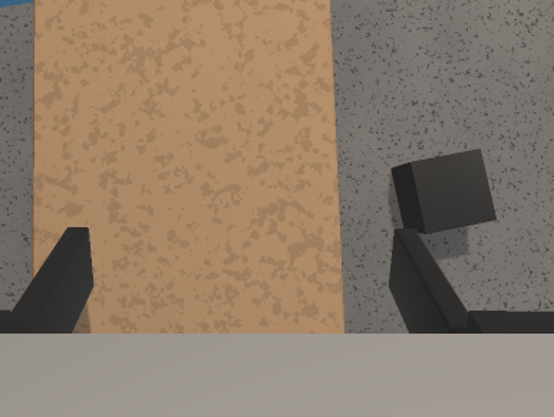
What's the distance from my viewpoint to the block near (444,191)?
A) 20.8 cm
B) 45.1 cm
A)

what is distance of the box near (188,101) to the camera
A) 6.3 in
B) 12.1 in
A)

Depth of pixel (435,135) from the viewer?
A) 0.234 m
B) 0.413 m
A)

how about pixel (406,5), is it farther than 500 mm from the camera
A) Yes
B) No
B)

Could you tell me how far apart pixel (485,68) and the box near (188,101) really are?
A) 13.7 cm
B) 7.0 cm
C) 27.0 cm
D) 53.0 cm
A)

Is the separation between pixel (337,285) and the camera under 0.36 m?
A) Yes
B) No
A)

